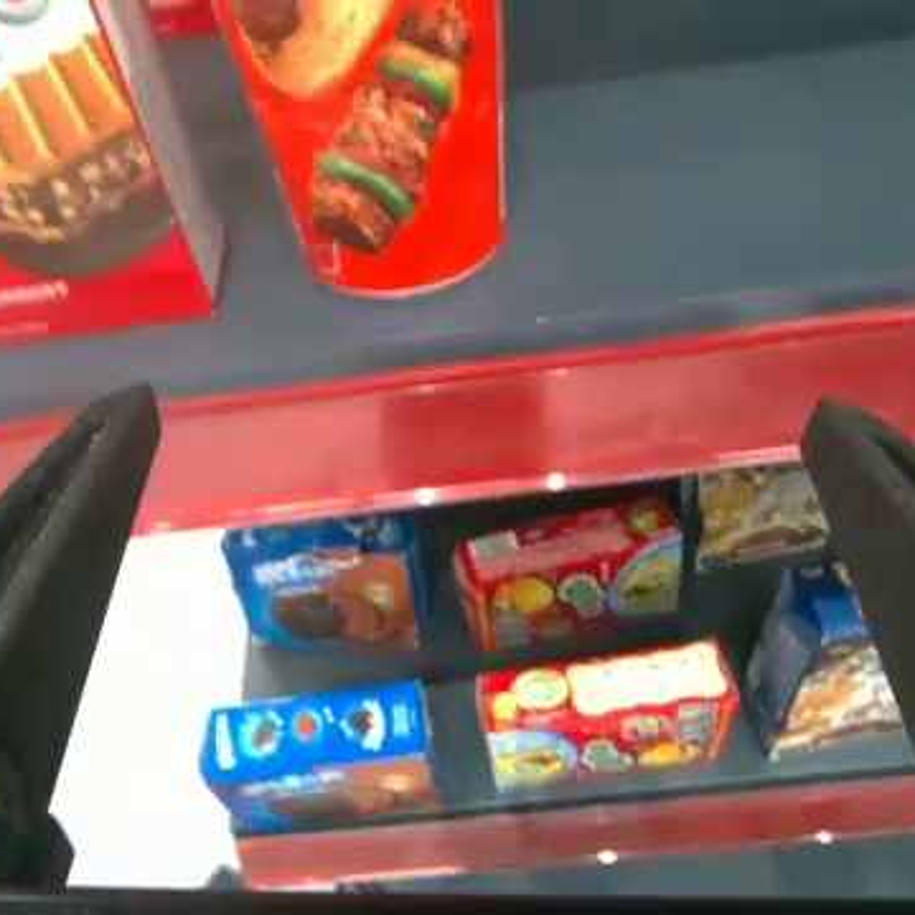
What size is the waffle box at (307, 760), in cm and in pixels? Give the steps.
Real size ≈ 12.5 cm
Edges: (202, 775), (428, 744)
Size in pixels = √((428 - 202)² + (775 - 744)²) = 228 px
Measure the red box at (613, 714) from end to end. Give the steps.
Real size ≈ 13.9 cm
Edges: (485, 735), (736, 695)
Size in pixels = √((736 - 485)² + (735 - 695)²) = 254 px
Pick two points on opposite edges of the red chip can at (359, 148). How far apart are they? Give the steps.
Real size ≈ 5.9 cm
Edges: (270, 148), (501, 148)
Size in pixels = 501 - 270 = 231 px
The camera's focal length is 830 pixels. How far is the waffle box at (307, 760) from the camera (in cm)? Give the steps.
Depth = focal length · real size / size in pixels = 830 · 12.5 / 228 = 45.5 cm
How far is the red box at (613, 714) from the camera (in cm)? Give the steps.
Depth = focal length · real size / size in pixels = 830 · 13.9 / 254 = 45.4 cm
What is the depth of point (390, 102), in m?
0.19
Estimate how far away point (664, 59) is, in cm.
30.1
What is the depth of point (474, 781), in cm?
50.1
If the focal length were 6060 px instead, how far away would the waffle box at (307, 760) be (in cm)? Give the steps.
Depth = focal length · real size / size in pixels = 6060 · 12.5 / 228 = 332.2 cm
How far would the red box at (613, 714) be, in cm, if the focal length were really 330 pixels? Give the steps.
Depth = focal length · real size / size in pixels = 330 · 13.9 / 254 = 18.1 cm
